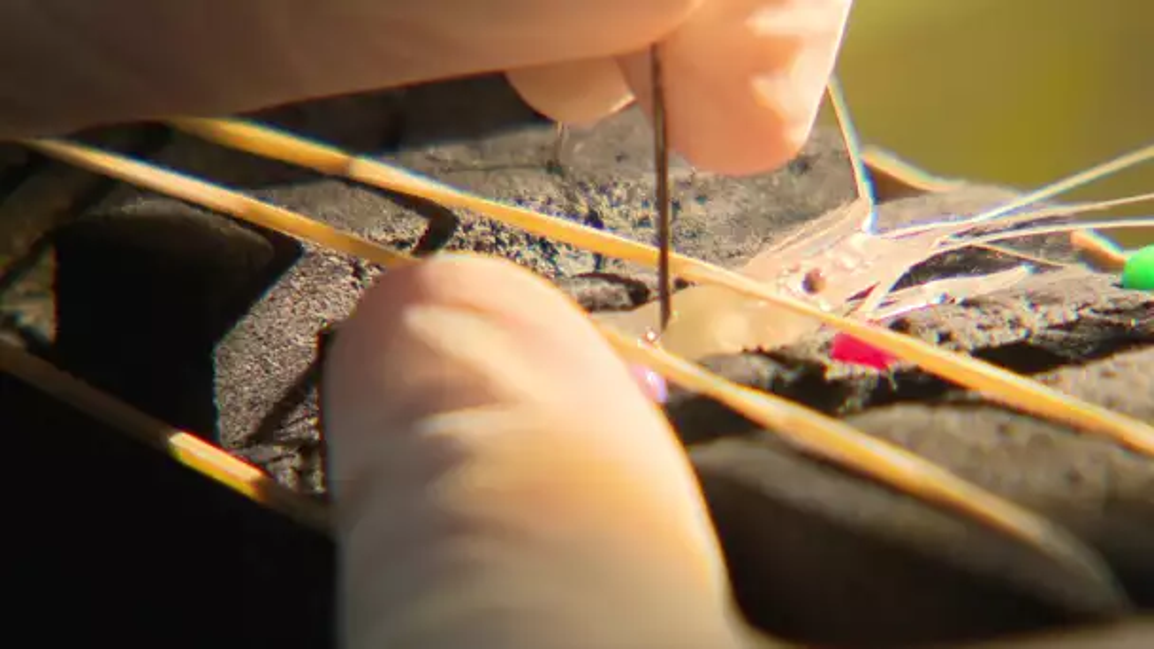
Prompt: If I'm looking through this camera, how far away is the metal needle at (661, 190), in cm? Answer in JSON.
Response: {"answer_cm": 8.1}

